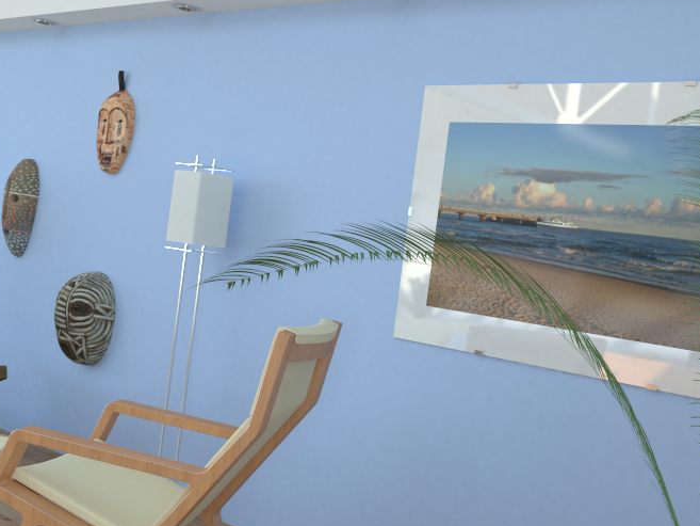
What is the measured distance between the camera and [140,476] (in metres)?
3.15

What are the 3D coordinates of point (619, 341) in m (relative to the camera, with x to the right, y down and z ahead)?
(0.84, 0.25, 2.88)

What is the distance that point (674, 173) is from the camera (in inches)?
110

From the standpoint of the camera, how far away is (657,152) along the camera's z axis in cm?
284

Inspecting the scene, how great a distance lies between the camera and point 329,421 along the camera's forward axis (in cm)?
369

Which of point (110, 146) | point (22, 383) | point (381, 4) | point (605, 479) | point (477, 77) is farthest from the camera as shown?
point (22, 383)

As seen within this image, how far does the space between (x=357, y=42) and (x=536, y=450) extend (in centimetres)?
173

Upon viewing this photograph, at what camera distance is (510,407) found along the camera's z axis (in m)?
3.14

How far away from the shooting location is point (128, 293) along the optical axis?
463 centimetres

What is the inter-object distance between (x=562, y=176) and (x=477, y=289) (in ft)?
1.62

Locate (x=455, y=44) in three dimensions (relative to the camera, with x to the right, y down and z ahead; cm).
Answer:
(38, -79, 341)

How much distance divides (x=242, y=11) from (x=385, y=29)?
2.85 ft

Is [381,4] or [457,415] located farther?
[381,4]

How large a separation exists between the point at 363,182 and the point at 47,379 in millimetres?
2317

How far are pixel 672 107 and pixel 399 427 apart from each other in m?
1.49

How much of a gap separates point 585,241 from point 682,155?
41 cm

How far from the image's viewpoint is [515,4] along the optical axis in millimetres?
3246

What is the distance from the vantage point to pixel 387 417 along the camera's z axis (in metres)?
3.50

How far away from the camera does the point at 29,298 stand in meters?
5.23

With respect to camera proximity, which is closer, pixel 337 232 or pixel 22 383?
pixel 337 232

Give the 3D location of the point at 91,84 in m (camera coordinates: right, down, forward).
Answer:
(-1.33, -0.92, 4.99)

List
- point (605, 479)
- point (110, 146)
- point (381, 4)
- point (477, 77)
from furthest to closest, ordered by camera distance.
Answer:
1. point (110, 146)
2. point (381, 4)
3. point (477, 77)
4. point (605, 479)

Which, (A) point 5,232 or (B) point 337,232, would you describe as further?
(A) point 5,232
